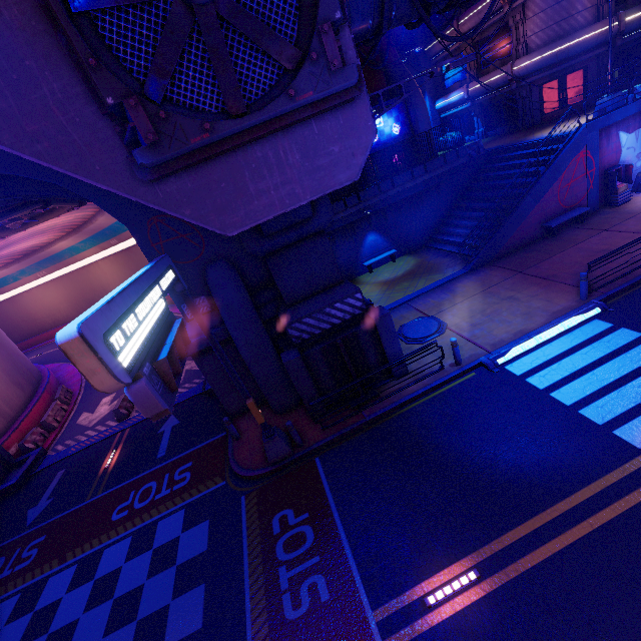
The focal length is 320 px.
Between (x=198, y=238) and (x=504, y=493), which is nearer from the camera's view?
(x=504, y=493)

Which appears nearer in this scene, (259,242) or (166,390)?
(166,390)

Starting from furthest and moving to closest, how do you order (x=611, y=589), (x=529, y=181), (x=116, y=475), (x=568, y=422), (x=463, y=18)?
(x=463, y=18) > (x=529, y=181) > (x=116, y=475) > (x=568, y=422) > (x=611, y=589)

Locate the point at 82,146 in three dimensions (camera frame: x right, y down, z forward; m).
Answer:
(-4.26, -3.11, 5.74)

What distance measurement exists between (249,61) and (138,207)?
275 inches

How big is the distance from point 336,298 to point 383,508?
629 centimetres

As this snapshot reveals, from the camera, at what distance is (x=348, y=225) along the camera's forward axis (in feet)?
69.8

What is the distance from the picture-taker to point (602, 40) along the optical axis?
67.4 feet

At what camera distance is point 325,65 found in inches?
215

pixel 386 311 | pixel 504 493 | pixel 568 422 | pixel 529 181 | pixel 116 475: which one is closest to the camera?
pixel 504 493

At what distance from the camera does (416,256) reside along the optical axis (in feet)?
71.8

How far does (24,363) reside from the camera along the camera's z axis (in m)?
24.9

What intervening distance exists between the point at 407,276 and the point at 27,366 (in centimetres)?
2936

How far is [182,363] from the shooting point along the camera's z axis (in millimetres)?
5695

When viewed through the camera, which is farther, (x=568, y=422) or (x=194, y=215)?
(x=568, y=422)

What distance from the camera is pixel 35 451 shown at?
17.3 meters

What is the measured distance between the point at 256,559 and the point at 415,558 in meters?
4.02

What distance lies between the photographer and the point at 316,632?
6512mm

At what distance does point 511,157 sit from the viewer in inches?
798

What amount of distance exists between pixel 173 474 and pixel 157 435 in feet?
11.4

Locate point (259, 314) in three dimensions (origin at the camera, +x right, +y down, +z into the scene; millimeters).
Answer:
(-2295, -209, 12141)

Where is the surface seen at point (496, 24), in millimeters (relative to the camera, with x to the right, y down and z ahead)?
(13265, -22336, 24188)

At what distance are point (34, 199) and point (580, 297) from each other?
22.4 m
